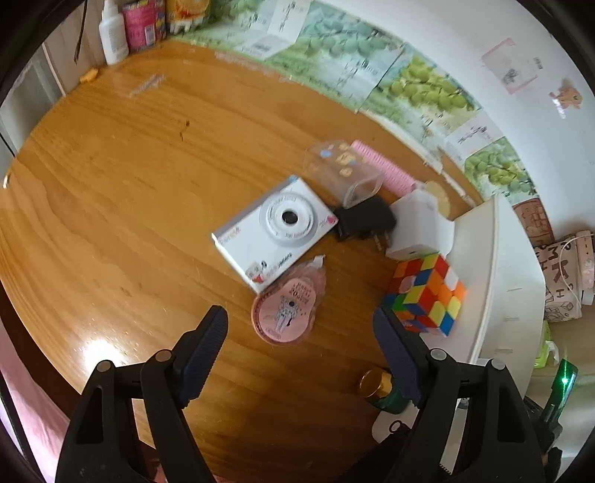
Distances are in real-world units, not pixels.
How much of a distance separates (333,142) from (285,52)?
220 mm

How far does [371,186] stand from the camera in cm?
18.5

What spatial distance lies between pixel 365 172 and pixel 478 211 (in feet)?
0.546

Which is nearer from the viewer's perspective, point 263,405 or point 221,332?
point 221,332

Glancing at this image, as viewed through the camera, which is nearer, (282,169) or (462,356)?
(462,356)

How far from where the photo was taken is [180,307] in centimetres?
15.7

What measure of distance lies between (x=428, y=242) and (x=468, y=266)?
2.89 inches

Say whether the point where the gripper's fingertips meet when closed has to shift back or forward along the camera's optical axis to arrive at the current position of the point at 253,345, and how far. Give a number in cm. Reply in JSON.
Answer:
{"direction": "forward", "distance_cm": 3.7}

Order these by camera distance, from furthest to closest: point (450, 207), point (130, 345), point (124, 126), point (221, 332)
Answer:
1. point (450, 207)
2. point (124, 126)
3. point (130, 345)
4. point (221, 332)

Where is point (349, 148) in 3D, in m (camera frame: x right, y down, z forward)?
(0.048, -0.093, 0.195)

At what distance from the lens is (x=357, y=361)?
0.187 meters

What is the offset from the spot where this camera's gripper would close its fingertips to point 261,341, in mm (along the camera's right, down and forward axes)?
(-29, 39, 39)

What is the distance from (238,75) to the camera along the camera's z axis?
0.223 metres

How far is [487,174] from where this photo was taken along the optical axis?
0.304 metres

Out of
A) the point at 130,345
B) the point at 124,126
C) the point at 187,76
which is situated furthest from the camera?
the point at 187,76

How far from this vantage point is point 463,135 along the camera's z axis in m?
0.277

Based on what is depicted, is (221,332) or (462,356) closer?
(221,332)

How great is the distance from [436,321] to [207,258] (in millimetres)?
193

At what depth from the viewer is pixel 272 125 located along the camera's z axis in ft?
0.711

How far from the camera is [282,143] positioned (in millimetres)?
215

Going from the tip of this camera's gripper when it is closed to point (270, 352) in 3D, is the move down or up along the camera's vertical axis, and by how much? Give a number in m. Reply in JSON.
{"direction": "down", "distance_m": 0.049}

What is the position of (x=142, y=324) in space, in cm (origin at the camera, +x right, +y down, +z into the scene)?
(-12.4, 6.1, 14.4)

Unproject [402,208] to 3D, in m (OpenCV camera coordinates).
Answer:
(0.100, -0.038, 0.200)

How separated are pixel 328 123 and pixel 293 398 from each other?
0.287 meters

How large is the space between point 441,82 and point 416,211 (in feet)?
0.807

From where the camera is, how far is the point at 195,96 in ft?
0.656

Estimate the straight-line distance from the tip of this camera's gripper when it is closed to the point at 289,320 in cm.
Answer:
3.7
